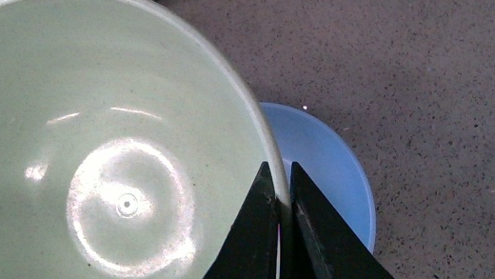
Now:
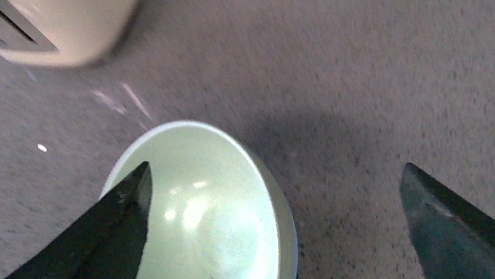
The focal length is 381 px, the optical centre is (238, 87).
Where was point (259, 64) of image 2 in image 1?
[312, 34]
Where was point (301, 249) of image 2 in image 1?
hidden
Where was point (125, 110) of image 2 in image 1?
hidden
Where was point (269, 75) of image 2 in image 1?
[323, 48]
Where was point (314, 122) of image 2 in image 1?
[369, 100]
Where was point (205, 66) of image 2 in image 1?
[254, 28]
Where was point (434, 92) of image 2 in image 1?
[489, 87]
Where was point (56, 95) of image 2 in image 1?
hidden
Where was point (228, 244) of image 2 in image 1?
hidden
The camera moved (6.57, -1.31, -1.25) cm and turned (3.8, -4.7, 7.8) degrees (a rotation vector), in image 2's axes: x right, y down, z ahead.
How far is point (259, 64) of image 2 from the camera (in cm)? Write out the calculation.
Match in image 1: (312, 34)
Lens distortion: small
With the camera's turn undone = (312, 34) rotated by (-3.8, 4.7, -7.8) degrees = (338, 47)
Shift in x = 338 − 259 = 79 px
Pixels from centre = 338 − 238 = 100 px
Depth = (focal length × move right − pixels from centre × move ahead) / shift = (381 × 6.57 − 100 × (-1.25)) / 79 = (2503.17 − (-125)) / 79 = 2628.17 / 79 = 33.3 cm
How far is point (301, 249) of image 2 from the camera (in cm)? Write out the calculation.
Match in image 1: hidden, so can't triangulate
Depth ≈ 24.6 cm
